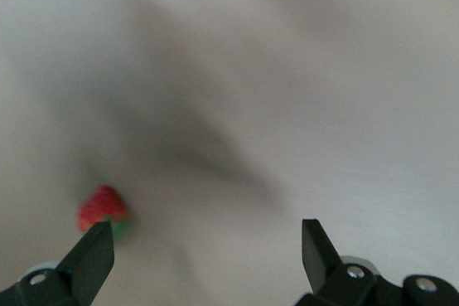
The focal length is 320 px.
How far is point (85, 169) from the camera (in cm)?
22.6
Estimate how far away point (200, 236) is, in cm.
21.4
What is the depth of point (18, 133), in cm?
23.4
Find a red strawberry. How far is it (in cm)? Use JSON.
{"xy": [104, 206], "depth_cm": 21.6}
